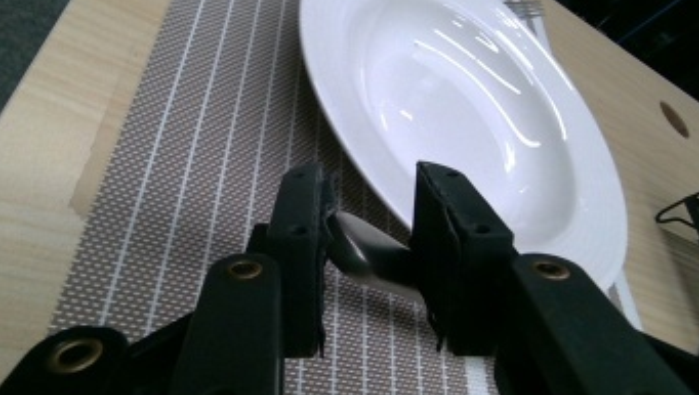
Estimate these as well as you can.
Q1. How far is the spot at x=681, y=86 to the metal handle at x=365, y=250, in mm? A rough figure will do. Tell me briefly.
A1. approx 1821 mm

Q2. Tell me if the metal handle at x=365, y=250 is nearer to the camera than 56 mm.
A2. no

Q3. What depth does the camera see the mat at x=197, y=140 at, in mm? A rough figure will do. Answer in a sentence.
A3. It's about 166 mm away.

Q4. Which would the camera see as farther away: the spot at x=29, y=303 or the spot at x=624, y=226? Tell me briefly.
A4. The spot at x=624, y=226, I'd say.

